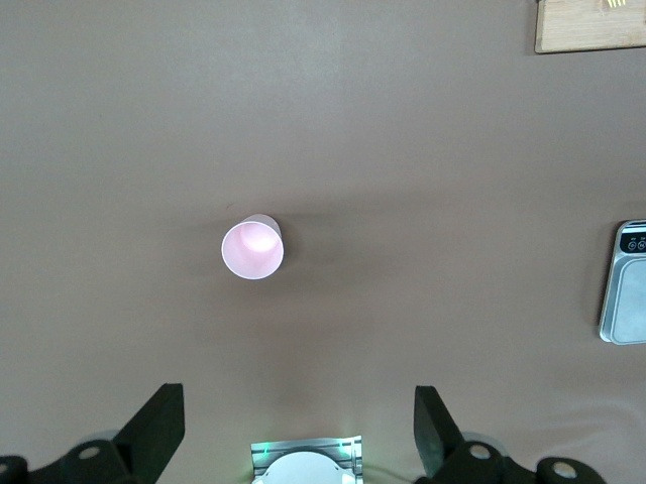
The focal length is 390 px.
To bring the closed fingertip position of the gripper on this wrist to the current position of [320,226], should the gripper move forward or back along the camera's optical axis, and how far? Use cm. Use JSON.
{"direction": "forward", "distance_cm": 40.2}

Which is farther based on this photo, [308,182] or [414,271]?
[414,271]

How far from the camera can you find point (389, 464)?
0.71 metres

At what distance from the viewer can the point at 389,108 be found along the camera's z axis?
1.705ft

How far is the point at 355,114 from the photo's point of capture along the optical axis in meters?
0.52

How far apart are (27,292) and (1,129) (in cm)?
23.2

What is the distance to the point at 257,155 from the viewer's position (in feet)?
1.74

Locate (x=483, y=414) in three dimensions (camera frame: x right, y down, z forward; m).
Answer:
(0.280, 0.299, 0.688)

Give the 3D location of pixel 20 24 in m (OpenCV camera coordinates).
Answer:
(-0.365, -0.265, 0.466)

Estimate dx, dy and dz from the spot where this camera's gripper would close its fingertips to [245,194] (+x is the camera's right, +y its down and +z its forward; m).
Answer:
(-0.102, -0.135, 0.381)

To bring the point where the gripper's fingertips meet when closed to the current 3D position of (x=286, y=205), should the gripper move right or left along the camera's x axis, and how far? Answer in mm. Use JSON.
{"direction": "left", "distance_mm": 46}

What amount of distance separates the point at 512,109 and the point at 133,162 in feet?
1.70

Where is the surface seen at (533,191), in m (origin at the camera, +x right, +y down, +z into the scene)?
(0.302, -0.081, 0.566)

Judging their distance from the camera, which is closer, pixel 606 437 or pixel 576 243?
pixel 576 243

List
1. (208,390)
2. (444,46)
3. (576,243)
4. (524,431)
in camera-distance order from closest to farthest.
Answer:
(444,46)
(576,243)
(208,390)
(524,431)

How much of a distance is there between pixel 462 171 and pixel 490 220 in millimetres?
86

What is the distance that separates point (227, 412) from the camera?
65.7cm

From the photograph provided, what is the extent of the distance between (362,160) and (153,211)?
299 millimetres

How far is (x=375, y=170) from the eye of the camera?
545mm

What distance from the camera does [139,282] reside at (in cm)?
57.6

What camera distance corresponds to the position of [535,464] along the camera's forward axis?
731 millimetres

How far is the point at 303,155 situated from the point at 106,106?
26.0 cm

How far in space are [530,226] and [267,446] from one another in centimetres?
56.8

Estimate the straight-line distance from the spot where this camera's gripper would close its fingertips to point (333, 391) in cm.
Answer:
52.4

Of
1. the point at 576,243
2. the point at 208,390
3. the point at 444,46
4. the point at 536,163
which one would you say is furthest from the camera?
the point at 208,390

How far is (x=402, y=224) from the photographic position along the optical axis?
1.874 feet
